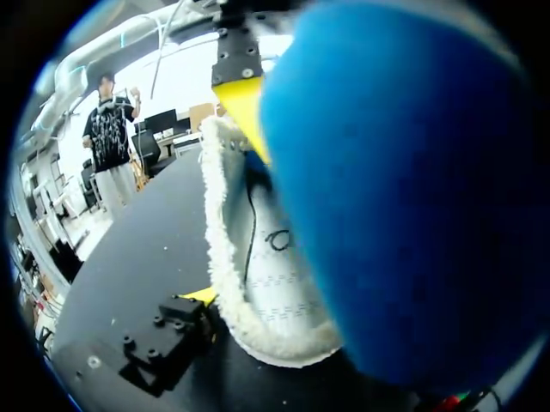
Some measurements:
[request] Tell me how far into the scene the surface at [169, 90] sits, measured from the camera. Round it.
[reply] 200cm
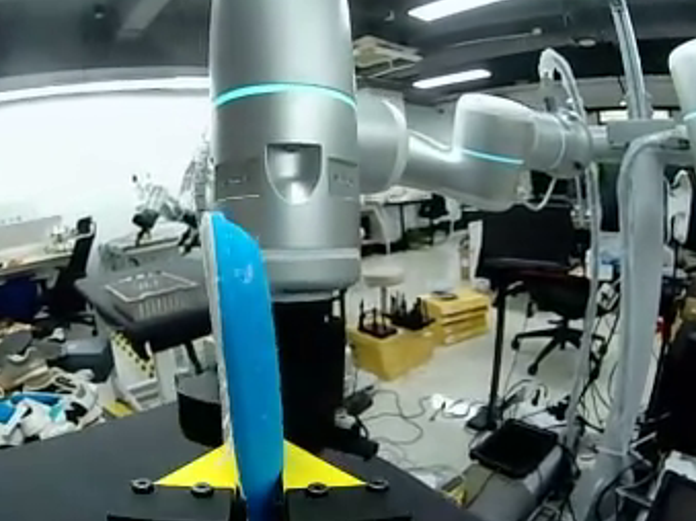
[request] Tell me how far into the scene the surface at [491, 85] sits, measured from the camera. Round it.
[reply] 605cm
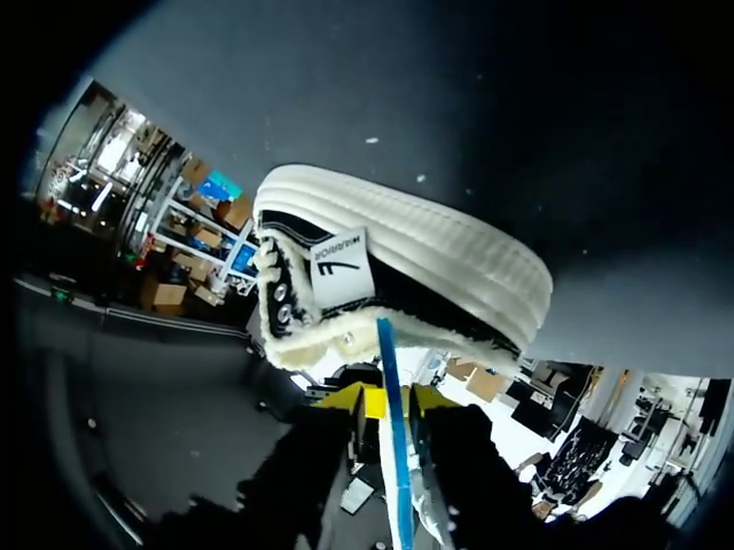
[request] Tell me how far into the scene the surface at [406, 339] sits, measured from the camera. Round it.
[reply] 11cm
